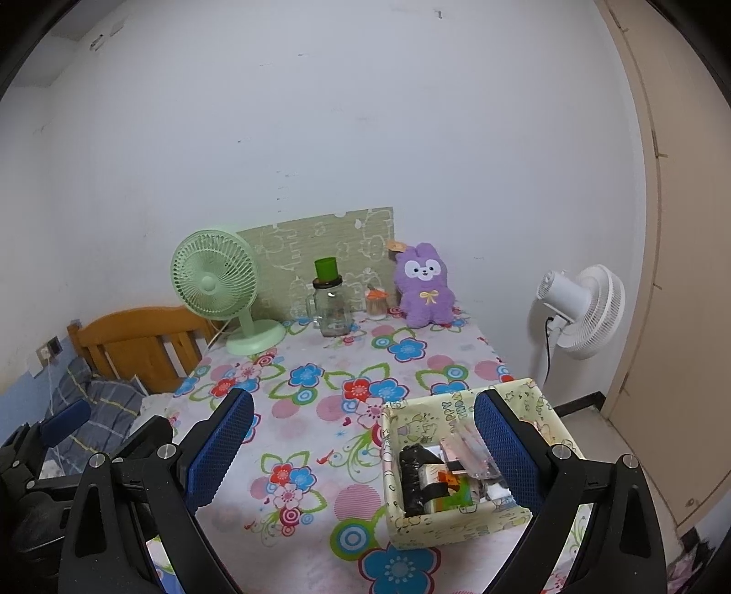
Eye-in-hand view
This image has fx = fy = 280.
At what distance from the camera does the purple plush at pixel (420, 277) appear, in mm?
Estimated at 671 mm.

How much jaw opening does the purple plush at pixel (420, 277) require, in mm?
Roughly 120 mm.

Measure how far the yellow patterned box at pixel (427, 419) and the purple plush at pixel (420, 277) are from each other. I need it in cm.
approx 41.8 cm

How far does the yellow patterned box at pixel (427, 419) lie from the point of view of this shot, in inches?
I'd estimate 12.5 in.

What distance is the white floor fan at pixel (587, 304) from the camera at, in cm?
Its depth is about 60.1 cm.

